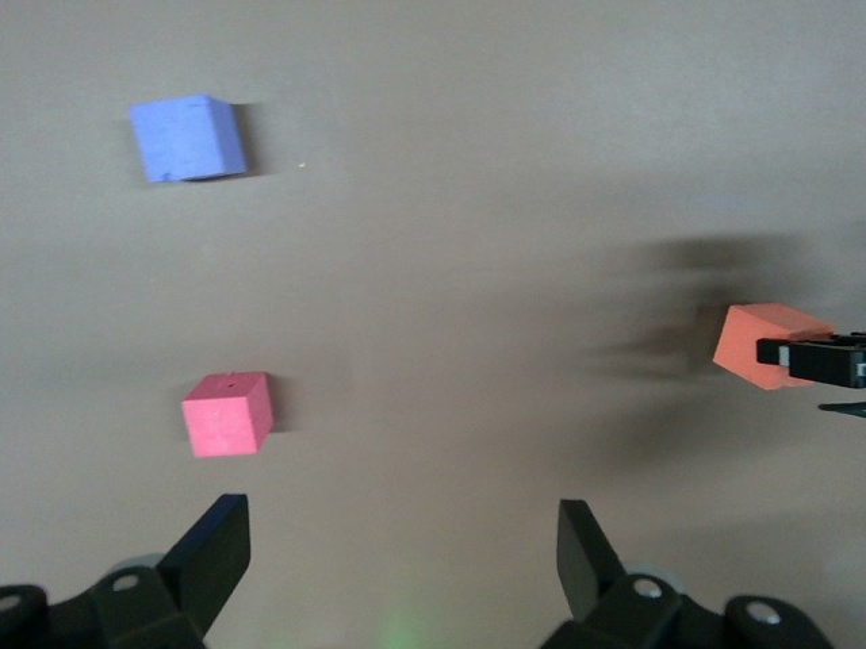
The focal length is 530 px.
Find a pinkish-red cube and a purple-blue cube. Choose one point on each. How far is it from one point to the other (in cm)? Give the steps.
Pinkish-red cube: pixel (228, 414), depth ≈ 47.8 cm
Purple-blue cube: pixel (190, 137), depth ≈ 40.6 cm
Difference in the image plane ≈ 22.8 cm
Depth difference = 47.8 - 40.6 = 7.2 cm
Straight-line distance = √(difference in the image plane² + depth difference²) = √(22.8² + 7.2²) = 23.9 cm
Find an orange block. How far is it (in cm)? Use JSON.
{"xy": [743, 338], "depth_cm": 47.5}
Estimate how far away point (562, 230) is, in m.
0.50
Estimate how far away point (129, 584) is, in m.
0.11
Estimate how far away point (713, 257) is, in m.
0.51
